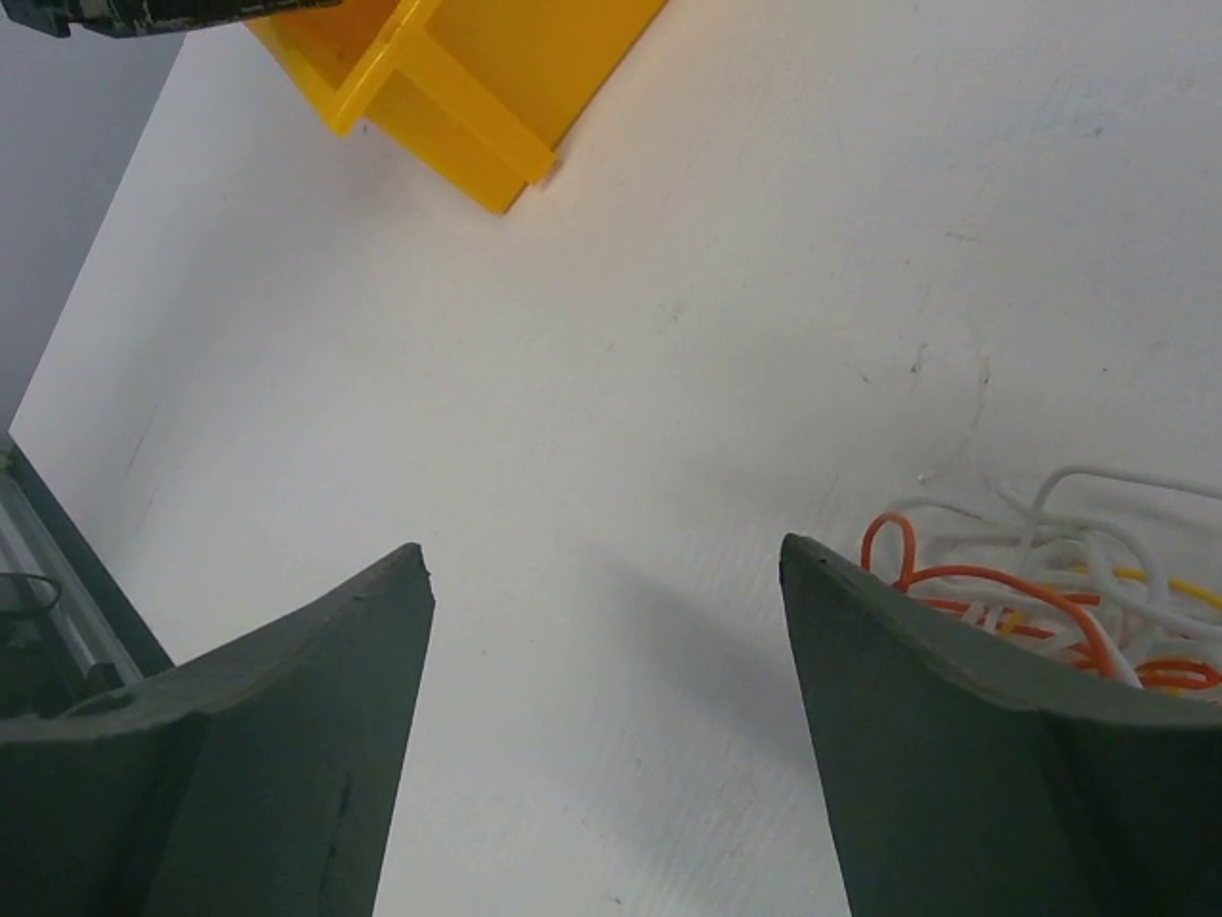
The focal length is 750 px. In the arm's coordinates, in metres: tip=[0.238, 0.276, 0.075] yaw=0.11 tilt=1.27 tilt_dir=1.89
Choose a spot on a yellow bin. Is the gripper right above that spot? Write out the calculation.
Yellow bin: at (478, 85)
Going straight down, the gripper lands at: (745, 598)
Error right in the image ≈ -0.059 m
Error up in the image ≈ 0.165 m
Image right, in the arm's axes = (cos(yaw), sin(yaw)) = (cos(0.11), sin(0.11)) = (0.994, 0.110)
Image up, in the arm's axes = (-sin(yaw), cos(yaw)) = (-0.110, 0.994)
Move = error right · image right + error up · image up = -0.059 · (0.994, 0.110) + 0.165 · (-0.110, 0.994) = (-0.077, 0.158) m
Goal = tip + move = (0.238, 0.276) + (-0.077, 0.158) = (0.161, 0.434) m
Length of the move = √((-0.077)² + 0.158²) = 0.176 m
Lined up (within 0.02 m)? 0.176 ≥ 0.02, so no
